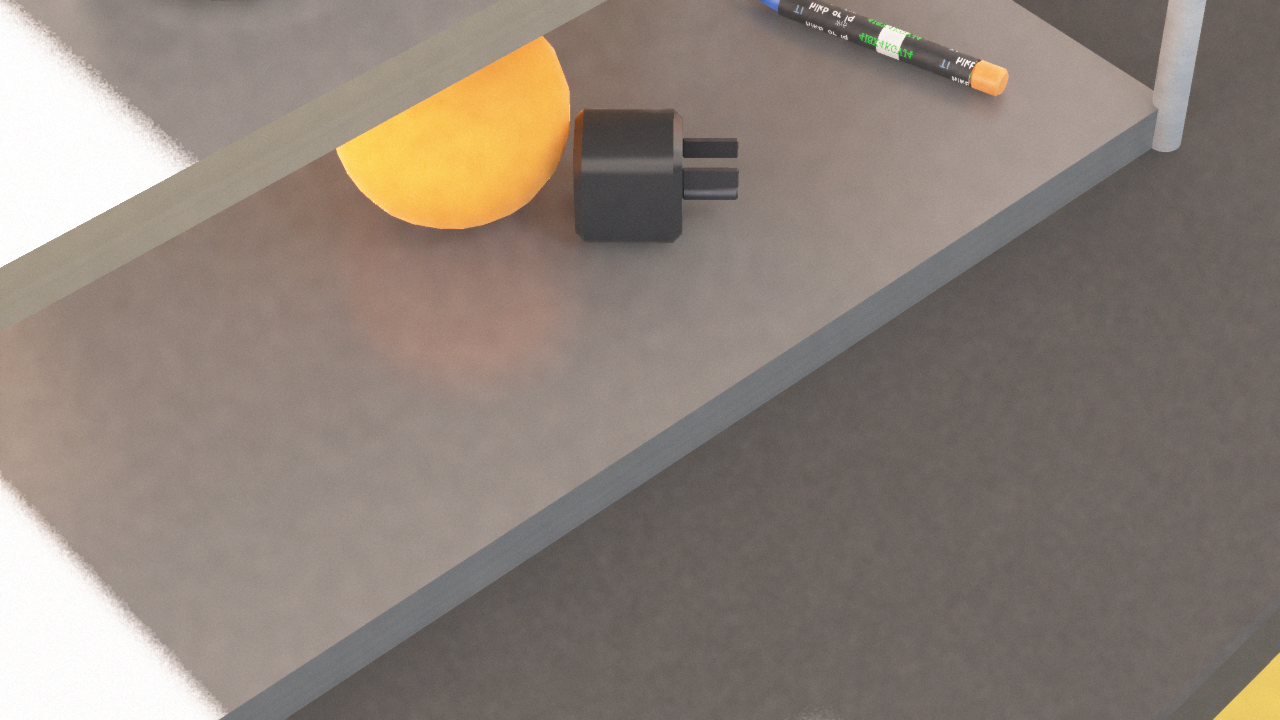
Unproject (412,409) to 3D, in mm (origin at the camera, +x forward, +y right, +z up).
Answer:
(730, -62, -13)

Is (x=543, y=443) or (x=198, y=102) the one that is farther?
(x=543, y=443)

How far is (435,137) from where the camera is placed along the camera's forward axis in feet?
2.412

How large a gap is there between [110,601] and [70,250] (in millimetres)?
173

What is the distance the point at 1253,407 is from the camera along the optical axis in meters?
0.749

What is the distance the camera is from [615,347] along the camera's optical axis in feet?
2.445

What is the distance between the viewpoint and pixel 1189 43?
2.602 feet

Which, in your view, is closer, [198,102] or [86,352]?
[198,102]

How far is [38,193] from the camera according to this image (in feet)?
1.767

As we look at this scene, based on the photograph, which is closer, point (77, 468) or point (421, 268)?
point (77, 468)

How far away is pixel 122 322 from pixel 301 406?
62 millimetres

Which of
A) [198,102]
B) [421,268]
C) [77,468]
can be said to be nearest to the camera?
[198,102]

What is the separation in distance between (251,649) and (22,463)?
0.303 feet

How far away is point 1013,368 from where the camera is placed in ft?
2.493

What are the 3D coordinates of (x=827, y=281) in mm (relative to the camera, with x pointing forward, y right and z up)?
(763, 53, 22)

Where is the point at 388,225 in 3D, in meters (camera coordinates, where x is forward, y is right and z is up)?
(0.781, -0.073, 0.039)

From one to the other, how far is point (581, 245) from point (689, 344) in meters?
0.050

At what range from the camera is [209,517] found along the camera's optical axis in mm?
703

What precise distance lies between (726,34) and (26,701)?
31.2cm

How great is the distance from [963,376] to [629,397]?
98mm

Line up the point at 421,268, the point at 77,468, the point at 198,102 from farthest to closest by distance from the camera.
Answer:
1. the point at 421,268
2. the point at 77,468
3. the point at 198,102

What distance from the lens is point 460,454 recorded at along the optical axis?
0.718 meters

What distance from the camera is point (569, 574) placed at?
2.326ft
